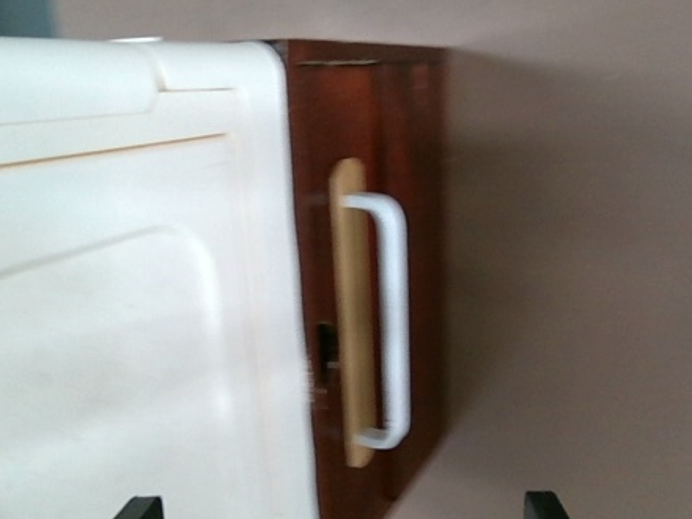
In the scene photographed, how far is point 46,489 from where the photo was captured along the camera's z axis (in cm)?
22.1

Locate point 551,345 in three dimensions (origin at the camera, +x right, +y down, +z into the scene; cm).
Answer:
(16.9, 7.0, 48.8)

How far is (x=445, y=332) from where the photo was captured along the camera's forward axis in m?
0.531

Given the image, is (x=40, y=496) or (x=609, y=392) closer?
(x=40, y=496)

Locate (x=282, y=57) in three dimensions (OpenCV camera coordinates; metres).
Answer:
(-0.030, -0.097, 0.298)

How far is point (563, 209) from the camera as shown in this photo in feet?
1.481

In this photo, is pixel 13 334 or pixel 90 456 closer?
pixel 13 334

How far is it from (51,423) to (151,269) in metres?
0.067

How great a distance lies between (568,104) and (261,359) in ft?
0.928

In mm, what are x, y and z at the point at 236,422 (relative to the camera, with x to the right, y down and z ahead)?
(-54, 81, 304)

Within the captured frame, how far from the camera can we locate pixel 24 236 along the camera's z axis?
0.203 meters

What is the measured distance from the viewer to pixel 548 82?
0.432 metres

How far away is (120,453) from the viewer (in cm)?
24.6

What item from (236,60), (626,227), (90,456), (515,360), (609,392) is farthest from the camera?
(515,360)

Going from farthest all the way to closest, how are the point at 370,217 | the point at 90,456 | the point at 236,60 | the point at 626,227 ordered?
the point at 626,227 > the point at 370,217 > the point at 236,60 > the point at 90,456

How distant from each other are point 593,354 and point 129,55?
0.396 meters

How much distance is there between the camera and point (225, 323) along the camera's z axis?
28.9 centimetres

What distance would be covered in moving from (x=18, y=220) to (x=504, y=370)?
1.355 feet

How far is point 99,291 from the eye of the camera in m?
0.229

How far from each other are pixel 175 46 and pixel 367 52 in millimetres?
136

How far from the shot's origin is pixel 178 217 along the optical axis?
0.842 ft

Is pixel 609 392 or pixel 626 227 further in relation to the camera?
pixel 609 392

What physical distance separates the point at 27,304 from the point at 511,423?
0.430 metres
